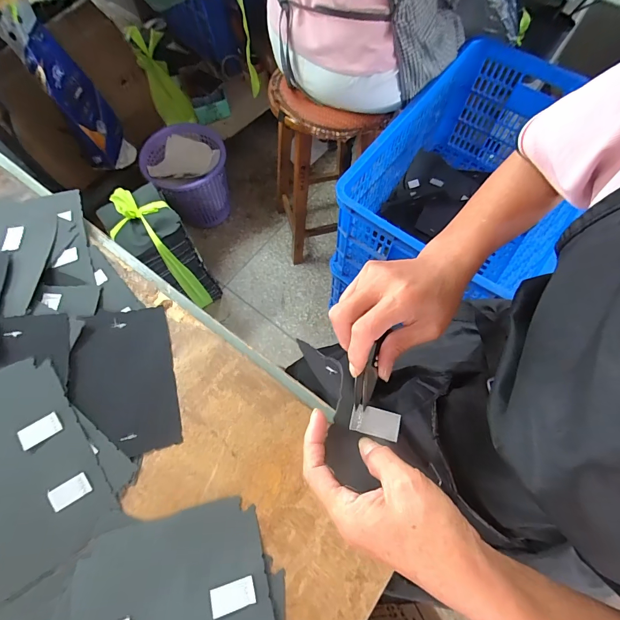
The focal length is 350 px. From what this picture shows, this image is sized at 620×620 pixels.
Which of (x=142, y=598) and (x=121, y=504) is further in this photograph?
(x=121, y=504)

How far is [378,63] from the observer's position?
66.7 centimetres

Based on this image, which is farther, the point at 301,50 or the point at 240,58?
the point at 240,58

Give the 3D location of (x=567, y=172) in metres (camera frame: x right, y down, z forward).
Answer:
(0.205, -0.109, 0.278)

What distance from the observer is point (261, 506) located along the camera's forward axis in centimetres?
34.7

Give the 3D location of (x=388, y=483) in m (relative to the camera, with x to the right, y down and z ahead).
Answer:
(0.047, 0.104, 0.210)

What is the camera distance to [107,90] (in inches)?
57.67

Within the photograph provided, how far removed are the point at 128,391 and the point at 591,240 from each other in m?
0.428

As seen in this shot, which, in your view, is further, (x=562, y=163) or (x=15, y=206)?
(x=15, y=206)

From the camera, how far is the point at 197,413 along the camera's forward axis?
1.244ft

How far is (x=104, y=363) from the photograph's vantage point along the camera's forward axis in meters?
0.390

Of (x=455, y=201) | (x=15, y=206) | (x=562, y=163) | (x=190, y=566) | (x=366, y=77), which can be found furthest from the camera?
(x=455, y=201)

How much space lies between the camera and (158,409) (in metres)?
0.382

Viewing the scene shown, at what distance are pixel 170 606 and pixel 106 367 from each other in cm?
23.7

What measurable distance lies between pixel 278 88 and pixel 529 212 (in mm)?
726

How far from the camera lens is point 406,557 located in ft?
0.619

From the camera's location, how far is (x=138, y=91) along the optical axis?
152.7 centimetres

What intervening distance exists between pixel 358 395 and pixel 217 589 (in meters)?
0.222

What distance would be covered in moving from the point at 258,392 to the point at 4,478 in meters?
0.255

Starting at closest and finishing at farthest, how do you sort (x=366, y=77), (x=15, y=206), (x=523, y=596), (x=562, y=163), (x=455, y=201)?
1. (x=523, y=596)
2. (x=562, y=163)
3. (x=15, y=206)
4. (x=366, y=77)
5. (x=455, y=201)

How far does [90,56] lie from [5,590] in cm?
170.0

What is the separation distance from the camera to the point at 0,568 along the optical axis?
321 millimetres

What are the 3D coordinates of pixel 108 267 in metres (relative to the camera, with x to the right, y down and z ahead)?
(-0.261, -0.055, 0.452)
